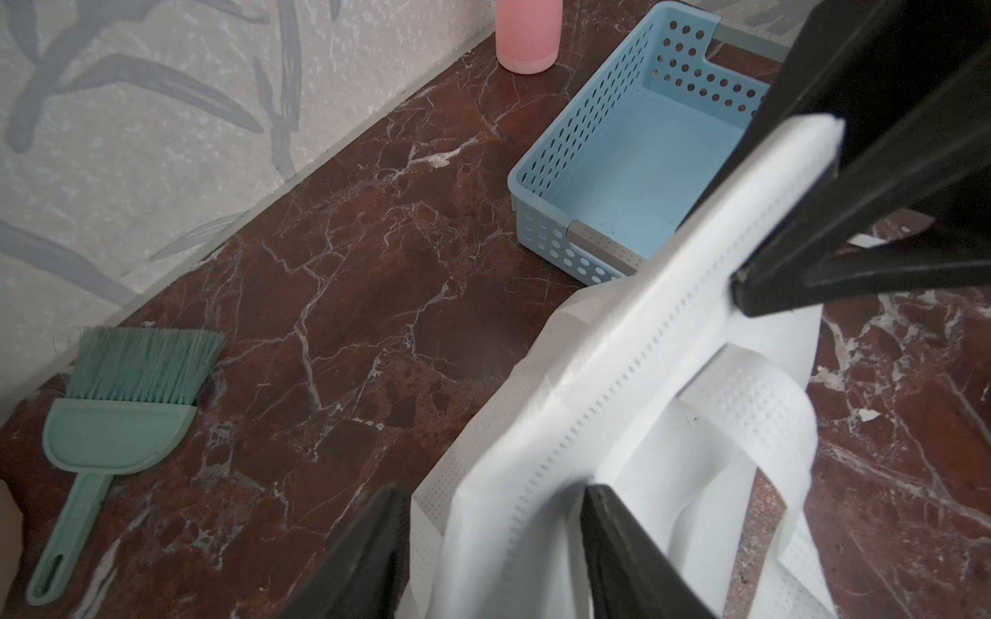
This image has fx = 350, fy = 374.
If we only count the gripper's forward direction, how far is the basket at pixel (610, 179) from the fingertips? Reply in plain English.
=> Along the tool axis, the basket at pixel (610, 179) sits beyond the tool tip by 33.6 cm.
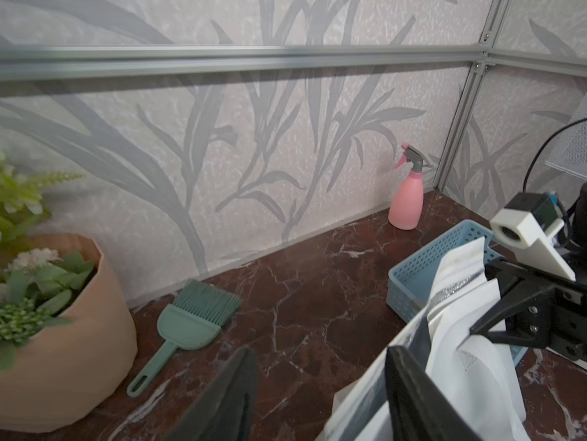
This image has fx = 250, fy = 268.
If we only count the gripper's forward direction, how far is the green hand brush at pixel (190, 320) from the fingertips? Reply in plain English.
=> Along the tool axis, the green hand brush at pixel (190, 320) sits beyond the tool tip by 26.3 cm.
